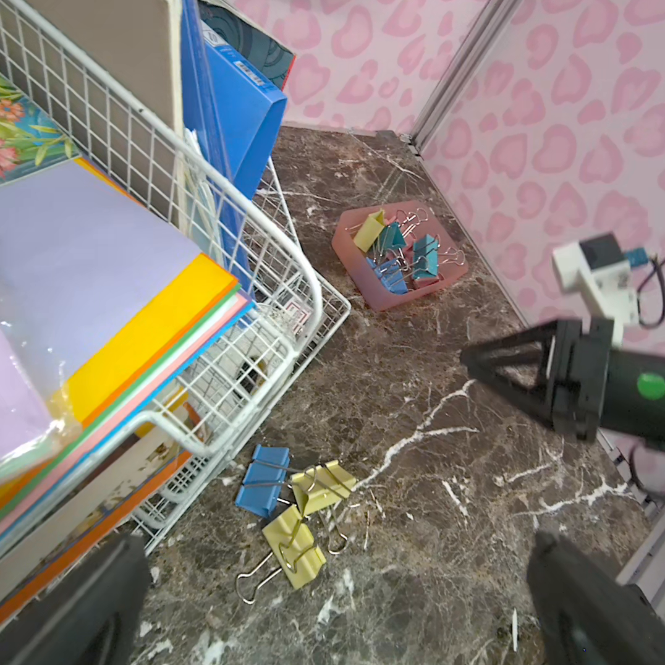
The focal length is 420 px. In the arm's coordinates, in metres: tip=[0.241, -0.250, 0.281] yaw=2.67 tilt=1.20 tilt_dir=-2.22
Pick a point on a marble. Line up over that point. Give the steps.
Marble: at (402, 618)
Spot straight below the gripper: (172, 641)
Error right in the image ≈ 0.185 m
Error up in the image ≈ 0.019 m
Image right, in the arm's axes = (cos(yaw), sin(yaw)) = (cos(2.67), sin(2.67)) = (-0.891, 0.454)
Image up, in the arm's axes = (-sin(yaw), cos(yaw)) = (-0.454, -0.891)
Move = error right * image right + error up * image up = 0.185 * (-0.891, 0.454) + 0.019 * (-0.454, -0.891) = (-0.173, 0.067) m
Goal = tip + move = (0.241, -0.250) + (-0.173, 0.067) = (0.068, -0.183) m
Length of the move = sqrt((-0.173)^2 + 0.067^2) = 0.186 m
Lined up before moving (within 0.02 m)? 0.186 >= 0.02, so no
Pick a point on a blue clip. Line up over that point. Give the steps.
Blue clip: at (258, 494)
Spot straight below the gripper: (172, 641)
Error right in the image ≈ 0.044 m
Error up in the image ≈ 0.092 m
Image right, in the arm's axes = (cos(yaw), sin(yaw)) = (cos(2.67), sin(2.67)) = (-0.891, 0.454)
Image up, in the arm's axes = (-sin(yaw), cos(yaw)) = (-0.454, -0.891)
Move = error right * image right + error up * image up = 0.044 * (-0.891, 0.454) + 0.092 * (-0.454, -0.891) = (-0.081, -0.062) m
Goal = tip + move = (0.241, -0.250) + (-0.081, -0.062) = (0.160, -0.312) m
Length of the move = sqrt((-0.081)^2 + (-0.062)^2) = 0.102 m
Lined up before moving (within 0.02 m)? 0.102 >= 0.02, so no
